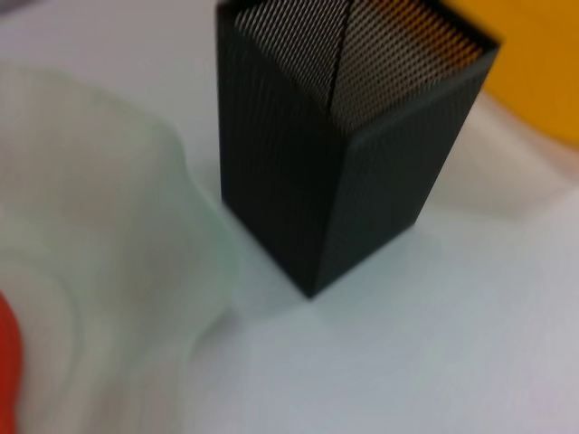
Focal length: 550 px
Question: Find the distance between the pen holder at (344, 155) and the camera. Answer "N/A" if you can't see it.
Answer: 17.6cm

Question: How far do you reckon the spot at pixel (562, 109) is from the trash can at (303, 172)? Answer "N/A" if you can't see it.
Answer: 17.6cm

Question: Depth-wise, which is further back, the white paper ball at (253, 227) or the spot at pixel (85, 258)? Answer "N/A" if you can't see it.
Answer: N/A

